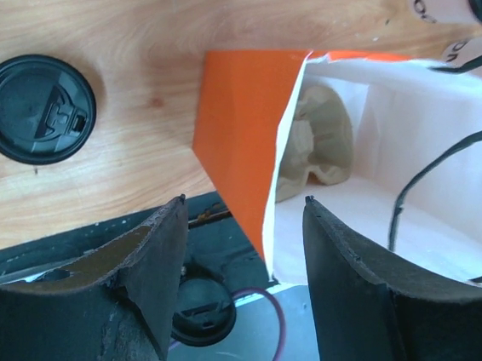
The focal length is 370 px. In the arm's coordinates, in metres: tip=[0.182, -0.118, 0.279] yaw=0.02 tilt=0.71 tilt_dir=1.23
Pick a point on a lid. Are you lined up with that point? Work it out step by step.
Lid: pixel (35, 96)
Where the gripper would land if lowered vertically: (173, 120)
Gap right in the picture ≈ -0.122 m
Gap up in the picture ≈ 0.030 m
Picture right, in the arm's axes = (cos(yaw), sin(yaw)) = (cos(0.02), sin(0.02)) = (1.000, 0.020)
Picture up, in the arm's axes = (-sin(yaw), cos(yaw)) = (-0.020, 1.000)
Move = gap right × picture right + gap up × picture up = -0.122 × (1.000, 0.020) + 0.030 × (-0.020, 1.000) = (-0.123, 0.028) m
New position = tip + move = (0.182, -0.118) + (-0.123, 0.028) = (0.059, -0.090) m
Distance to move = √((-0.123)² + 0.028²) = 0.126 m
Lined up (within 0.02 m)? 0.126 ≥ 0.02, so no
